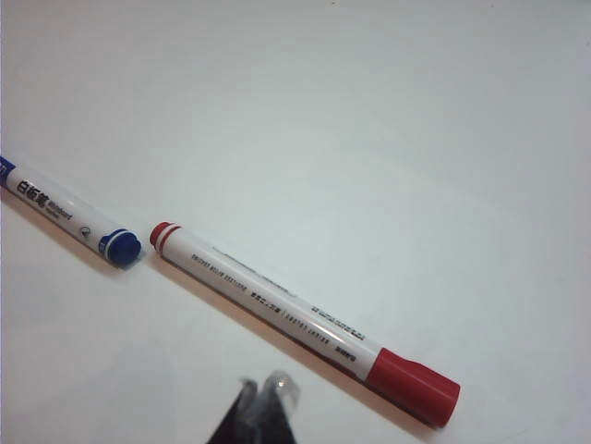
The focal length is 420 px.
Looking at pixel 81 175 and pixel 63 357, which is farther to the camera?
pixel 81 175

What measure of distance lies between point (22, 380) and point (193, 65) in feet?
0.765

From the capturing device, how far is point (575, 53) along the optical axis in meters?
0.364

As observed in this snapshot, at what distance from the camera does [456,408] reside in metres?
0.161

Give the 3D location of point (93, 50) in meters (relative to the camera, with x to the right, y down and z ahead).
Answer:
(-0.154, -0.127, 0.314)

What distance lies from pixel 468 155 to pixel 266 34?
0.194 meters

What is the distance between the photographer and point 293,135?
264mm

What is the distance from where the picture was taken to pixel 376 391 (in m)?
0.163

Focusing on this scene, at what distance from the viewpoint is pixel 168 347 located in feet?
0.555

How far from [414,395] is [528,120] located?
0.735ft

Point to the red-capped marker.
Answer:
(305,319)

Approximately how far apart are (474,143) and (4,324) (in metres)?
0.269

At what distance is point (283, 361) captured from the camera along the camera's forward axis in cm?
16.9

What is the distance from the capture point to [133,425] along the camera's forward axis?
14.9cm

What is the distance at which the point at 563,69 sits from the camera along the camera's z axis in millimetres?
343

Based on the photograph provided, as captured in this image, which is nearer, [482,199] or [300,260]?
[300,260]

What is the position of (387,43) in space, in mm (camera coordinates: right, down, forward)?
(73, -149, 354)

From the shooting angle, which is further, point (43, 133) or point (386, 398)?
point (43, 133)
